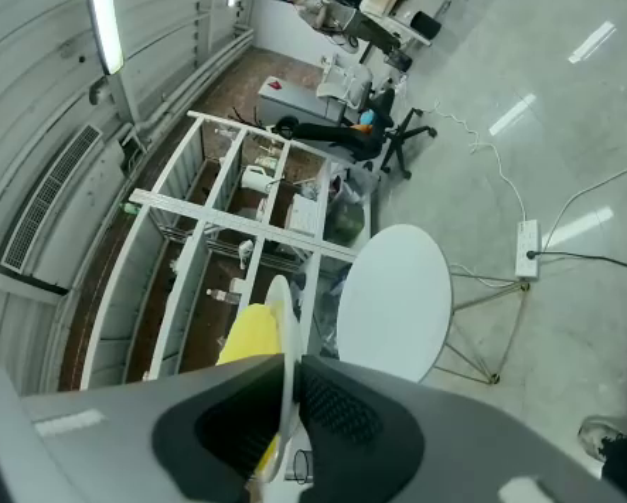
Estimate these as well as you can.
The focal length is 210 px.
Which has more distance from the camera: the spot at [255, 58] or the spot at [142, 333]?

spot at [255, 58]

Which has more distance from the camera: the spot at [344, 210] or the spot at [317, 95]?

spot at [317, 95]

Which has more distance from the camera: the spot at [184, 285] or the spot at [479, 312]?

spot at [184, 285]

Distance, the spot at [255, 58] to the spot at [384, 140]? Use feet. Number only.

12.3

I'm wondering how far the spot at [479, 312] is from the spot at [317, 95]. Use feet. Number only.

9.1

